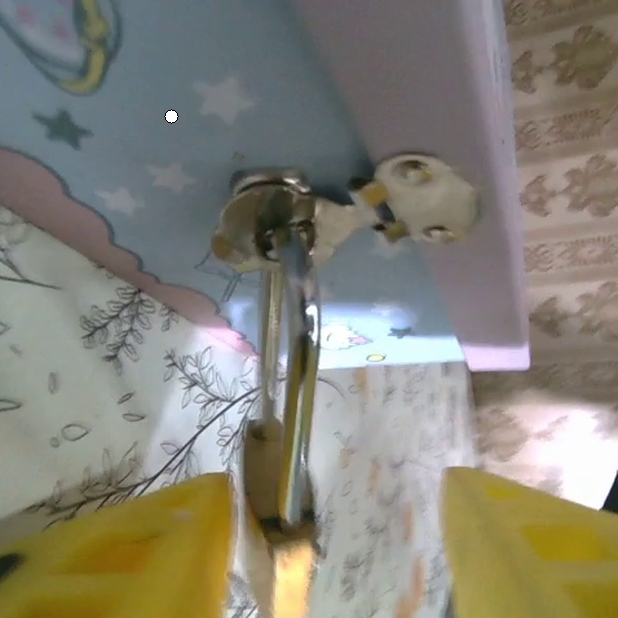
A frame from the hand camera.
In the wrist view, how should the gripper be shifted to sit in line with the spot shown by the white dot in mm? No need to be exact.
left: 20; up: 67
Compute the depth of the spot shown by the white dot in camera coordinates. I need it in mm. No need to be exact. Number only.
57
